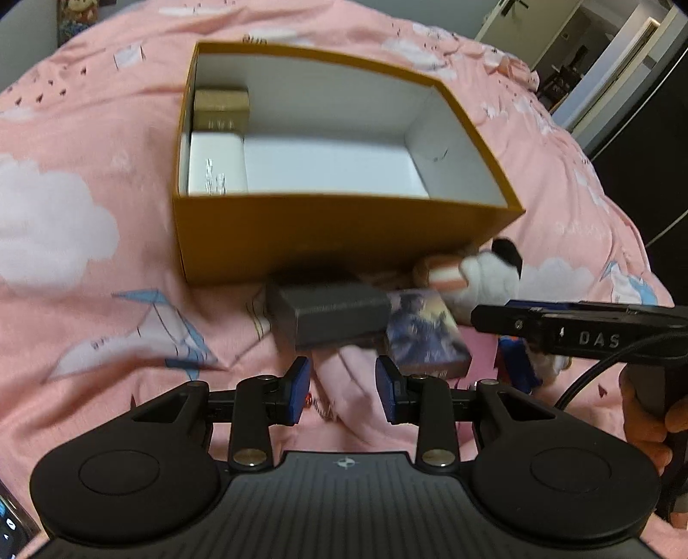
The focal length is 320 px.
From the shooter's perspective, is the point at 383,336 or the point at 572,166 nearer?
the point at 383,336

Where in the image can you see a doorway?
(602,56)

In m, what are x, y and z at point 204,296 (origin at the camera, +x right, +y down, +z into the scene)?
(-0.114, 0.007, 0.244)

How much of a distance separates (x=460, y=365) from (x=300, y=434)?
0.12 m

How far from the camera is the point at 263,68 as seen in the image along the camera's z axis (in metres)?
0.28

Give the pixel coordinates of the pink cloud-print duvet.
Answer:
[64,224]

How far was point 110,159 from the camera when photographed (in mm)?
175

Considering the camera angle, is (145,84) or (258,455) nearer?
(258,455)

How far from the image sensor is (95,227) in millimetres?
150

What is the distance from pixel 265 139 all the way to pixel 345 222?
0.20m

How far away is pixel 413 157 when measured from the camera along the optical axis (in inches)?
16.55

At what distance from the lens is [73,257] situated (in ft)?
0.43

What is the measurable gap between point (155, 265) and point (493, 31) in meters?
2.34

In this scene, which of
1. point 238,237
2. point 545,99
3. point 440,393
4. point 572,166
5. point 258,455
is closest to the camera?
point 258,455

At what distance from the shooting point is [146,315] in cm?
17.7

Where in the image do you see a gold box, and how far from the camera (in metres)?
(221,107), 0.268 metres

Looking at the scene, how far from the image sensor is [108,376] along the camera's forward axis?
0.12m

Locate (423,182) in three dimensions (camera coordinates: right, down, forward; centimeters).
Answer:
(10.6, -14.0, 40.8)

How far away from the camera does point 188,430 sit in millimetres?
66

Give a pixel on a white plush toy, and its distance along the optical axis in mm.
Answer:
(486, 270), 276 mm

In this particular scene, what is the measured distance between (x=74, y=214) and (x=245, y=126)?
0.21m

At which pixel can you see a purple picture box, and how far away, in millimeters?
(424, 333), 236 millimeters

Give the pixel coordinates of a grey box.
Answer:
[331, 313]
